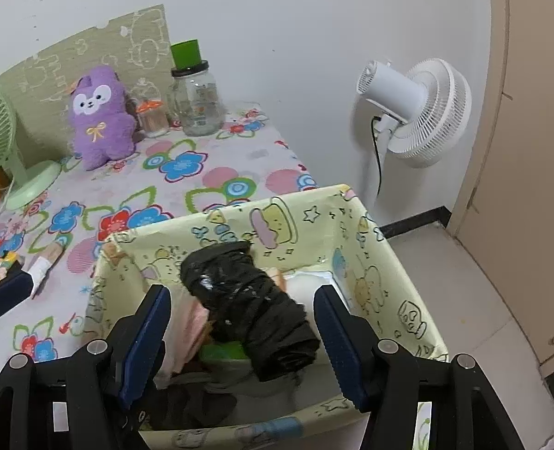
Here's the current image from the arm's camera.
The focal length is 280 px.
farther object (pixel x=92, y=274 | pixel x=74, y=94) ... pixel x=74, y=94
pixel x=83, y=358-to-pixel x=354, y=265 depth gap (centimetres) ... 14
pixel x=175, y=405 range from camera (centimetres) ... 16
depth of pixel x=205, y=109 (centimetres) ... 49
